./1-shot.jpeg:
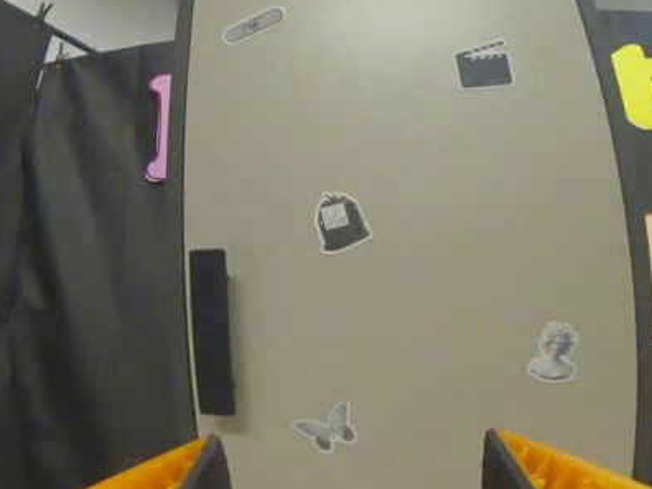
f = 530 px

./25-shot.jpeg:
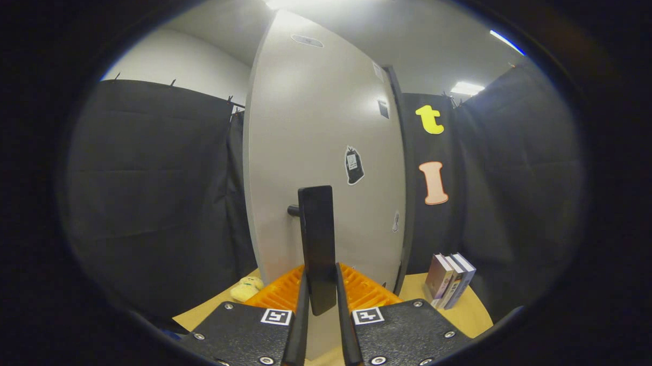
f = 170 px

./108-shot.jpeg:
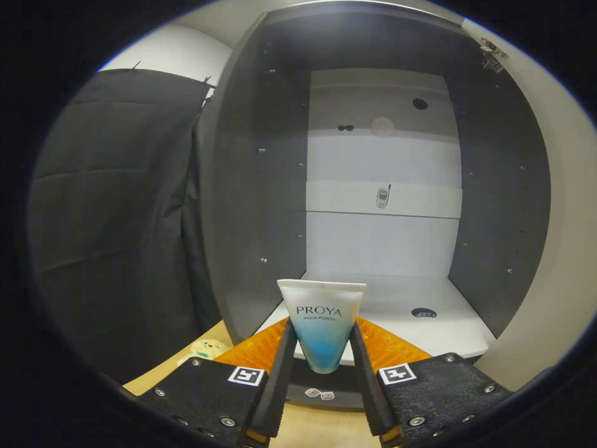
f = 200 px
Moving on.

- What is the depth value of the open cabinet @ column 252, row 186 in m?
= 0.249
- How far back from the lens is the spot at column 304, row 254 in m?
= 0.417
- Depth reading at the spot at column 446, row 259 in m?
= 0.330
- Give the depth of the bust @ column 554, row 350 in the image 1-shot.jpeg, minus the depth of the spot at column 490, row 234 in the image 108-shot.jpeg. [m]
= 0.137
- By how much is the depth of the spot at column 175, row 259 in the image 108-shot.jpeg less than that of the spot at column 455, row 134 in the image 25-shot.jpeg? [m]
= 0.184
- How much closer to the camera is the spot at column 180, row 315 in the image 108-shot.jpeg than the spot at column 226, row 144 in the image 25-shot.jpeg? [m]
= 0.298
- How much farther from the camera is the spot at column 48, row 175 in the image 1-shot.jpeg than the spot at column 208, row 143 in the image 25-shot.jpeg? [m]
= 0.292
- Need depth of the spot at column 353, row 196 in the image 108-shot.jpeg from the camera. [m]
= 0.380
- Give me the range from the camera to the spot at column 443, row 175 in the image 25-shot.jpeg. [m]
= 0.970
